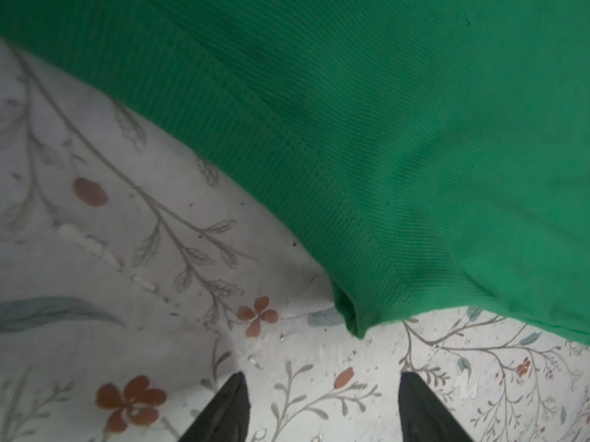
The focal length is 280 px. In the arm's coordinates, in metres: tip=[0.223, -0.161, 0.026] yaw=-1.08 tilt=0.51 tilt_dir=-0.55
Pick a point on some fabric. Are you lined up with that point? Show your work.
Fabric: at (466, 136)
Spot straight below the gripper: (299, 349)
Gap right in the image ~ 0.079 m
Gap up in the image ~ 0.082 m
Image right, in the arm's axes = (cos(yaw), sin(yaw)) = (cos(-1.08), sin(-1.08)) = (0.471, -0.882)
Image up, in the arm's axes = (-sin(yaw), cos(yaw)) = (0.882, 0.471)
Move = gap right * image right + gap up * image up = 0.079 * (0.471, -0.882) + 0.082 * (0.882, 0.471) = (0.110, -0.031) m
Target = tip + move = (0.223, -0.161) + (0.110, -0.031) = (0.333, -0.192) m
Distance to move = sqrt(0.110**2 + (-0.031)**2) = 0.114 m
Lined up (within 0.02 m)? 0.114 >= 0.02, so no
